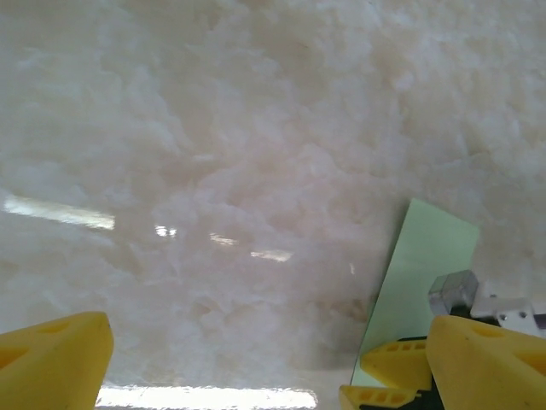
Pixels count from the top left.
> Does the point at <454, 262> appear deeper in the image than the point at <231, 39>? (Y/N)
Y.
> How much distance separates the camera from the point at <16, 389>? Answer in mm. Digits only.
61
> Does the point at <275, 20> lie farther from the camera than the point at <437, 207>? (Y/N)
N.
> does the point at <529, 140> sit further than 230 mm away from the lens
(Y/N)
Y.
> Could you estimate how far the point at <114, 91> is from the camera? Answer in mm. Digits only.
217
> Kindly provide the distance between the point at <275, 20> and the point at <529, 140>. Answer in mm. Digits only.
313
